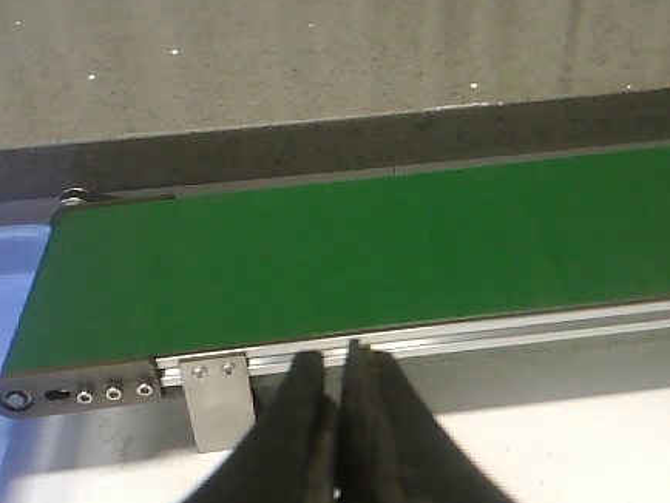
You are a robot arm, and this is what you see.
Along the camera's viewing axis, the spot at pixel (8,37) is 700 millimeters out.
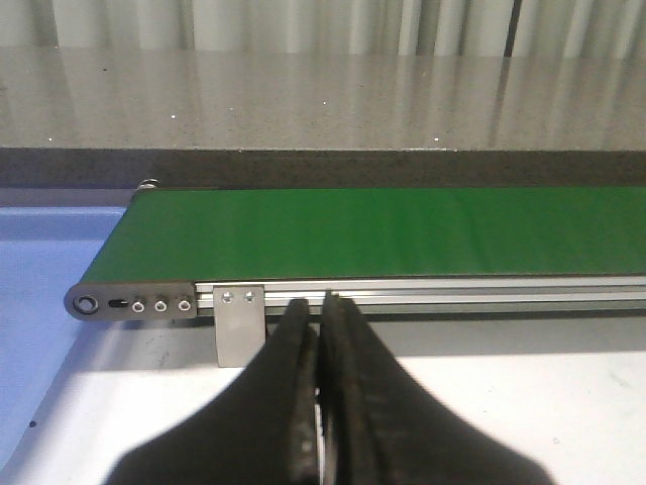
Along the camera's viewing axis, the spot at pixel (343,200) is 446 millimeters out.
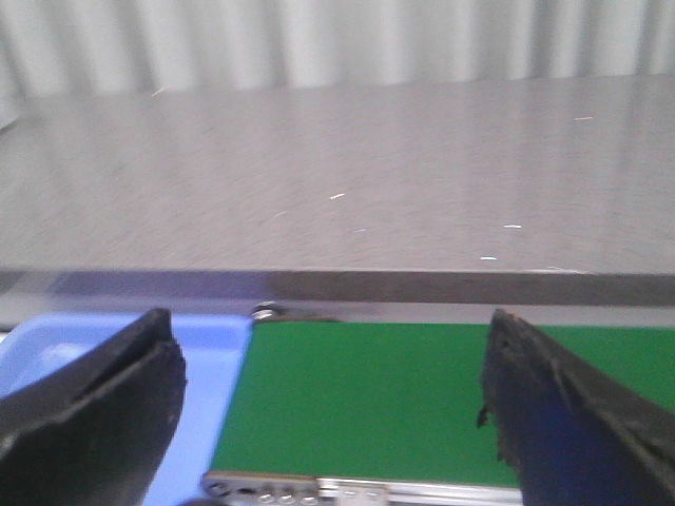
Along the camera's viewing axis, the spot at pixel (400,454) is 354 millimeters out.
